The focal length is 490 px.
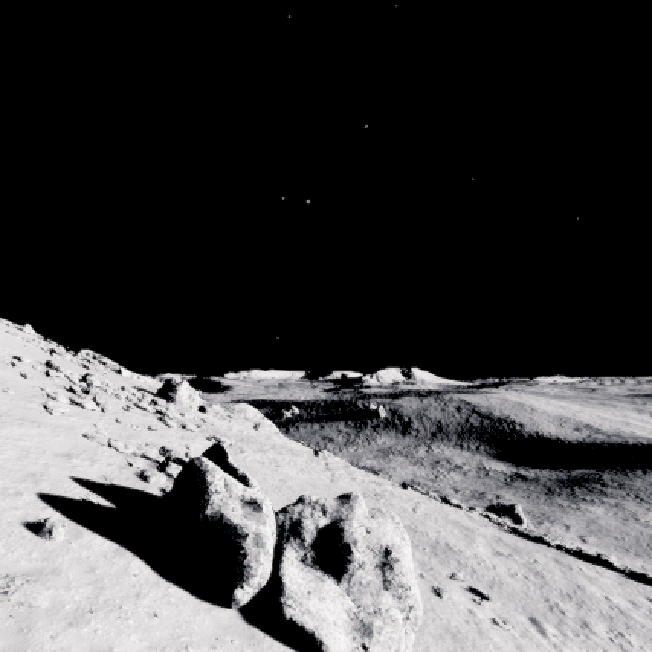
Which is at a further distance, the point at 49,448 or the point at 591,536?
the point at 591,536

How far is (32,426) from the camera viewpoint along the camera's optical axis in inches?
622

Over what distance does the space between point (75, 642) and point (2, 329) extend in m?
37.7

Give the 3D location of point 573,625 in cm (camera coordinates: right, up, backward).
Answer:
(752, -931, -1738)

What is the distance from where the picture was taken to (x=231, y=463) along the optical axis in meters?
13.3

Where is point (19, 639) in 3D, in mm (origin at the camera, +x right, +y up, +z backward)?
(-4528, -4567, -6975)

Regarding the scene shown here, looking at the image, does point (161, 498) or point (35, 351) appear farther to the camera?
point (35, 351)

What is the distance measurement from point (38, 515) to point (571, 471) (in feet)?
291

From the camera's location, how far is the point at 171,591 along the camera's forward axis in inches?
388

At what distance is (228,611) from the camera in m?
9.99

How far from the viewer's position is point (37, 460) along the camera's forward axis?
13237 mm

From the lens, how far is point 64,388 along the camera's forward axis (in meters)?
23.7

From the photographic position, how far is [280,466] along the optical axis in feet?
92.5

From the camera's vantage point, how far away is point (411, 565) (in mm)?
12859

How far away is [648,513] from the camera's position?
56919mm

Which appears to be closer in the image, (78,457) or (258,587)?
(258,587)

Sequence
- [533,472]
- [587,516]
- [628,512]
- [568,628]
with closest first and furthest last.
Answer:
[568,628] → [587,516] → [628,512] → [533,472]

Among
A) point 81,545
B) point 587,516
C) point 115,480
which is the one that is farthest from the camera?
point 587,516

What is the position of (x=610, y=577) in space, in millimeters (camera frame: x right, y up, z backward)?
(11662, -10514, -23414)

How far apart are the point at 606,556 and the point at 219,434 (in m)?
21.5

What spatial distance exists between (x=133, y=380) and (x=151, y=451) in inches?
1206

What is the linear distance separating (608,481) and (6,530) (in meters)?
80.3

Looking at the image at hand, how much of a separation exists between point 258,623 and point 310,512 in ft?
9.58
